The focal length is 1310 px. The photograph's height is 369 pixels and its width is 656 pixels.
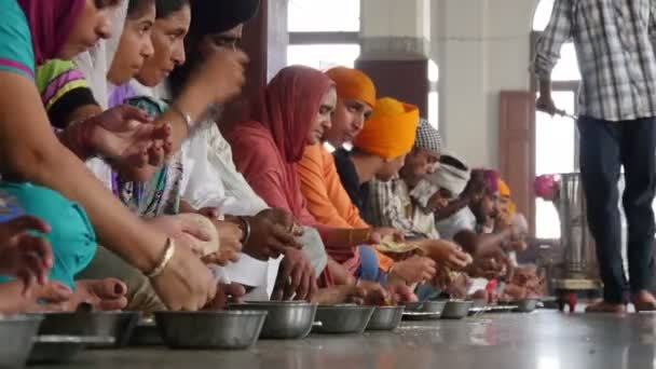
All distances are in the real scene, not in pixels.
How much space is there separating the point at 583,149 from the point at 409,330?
8.47 ft

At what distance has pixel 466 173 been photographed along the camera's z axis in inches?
268

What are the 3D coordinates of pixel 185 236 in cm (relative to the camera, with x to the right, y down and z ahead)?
(-24, 9, 222)

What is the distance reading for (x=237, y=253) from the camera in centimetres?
263

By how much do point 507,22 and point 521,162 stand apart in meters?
1.35

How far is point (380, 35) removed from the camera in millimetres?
8805

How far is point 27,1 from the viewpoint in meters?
2.11

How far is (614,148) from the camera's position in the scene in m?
5.38

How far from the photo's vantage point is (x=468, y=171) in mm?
6973

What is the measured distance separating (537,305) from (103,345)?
4.98 m

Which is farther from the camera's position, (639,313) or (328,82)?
(639,313)

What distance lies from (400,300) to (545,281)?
5.37 metres

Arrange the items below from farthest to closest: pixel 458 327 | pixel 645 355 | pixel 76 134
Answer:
pixel 458 327 > pixel 645 355 > pixel 76 134

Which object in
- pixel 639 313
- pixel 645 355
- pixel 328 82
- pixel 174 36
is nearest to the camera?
pixel 645 355

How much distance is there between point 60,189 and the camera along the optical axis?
179 centimetres

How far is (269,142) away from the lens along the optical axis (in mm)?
3945

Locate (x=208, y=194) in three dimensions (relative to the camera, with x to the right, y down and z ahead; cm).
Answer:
(-30, 3, 330)

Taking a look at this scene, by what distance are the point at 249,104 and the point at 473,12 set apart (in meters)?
8.25

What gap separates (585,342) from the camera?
286cm

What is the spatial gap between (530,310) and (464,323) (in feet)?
6.27

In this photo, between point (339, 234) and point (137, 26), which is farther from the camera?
point (339, 234)

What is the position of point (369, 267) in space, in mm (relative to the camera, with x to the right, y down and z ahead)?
(139, 276, 4367)
